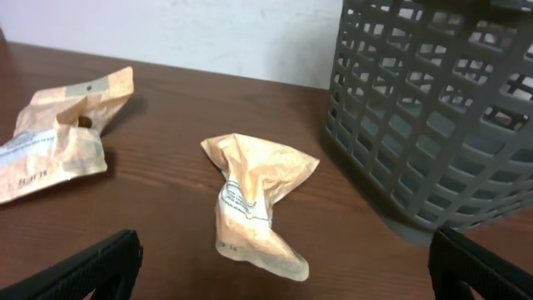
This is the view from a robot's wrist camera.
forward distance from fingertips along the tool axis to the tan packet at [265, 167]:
19 centimetres
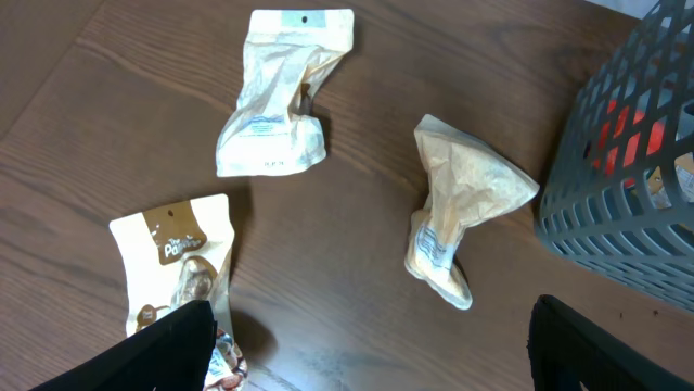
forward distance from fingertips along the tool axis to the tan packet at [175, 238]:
26 centimetres
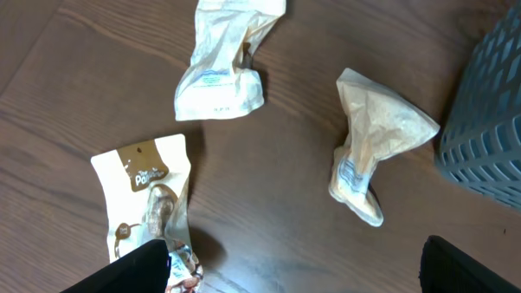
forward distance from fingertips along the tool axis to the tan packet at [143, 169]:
27 centimetres
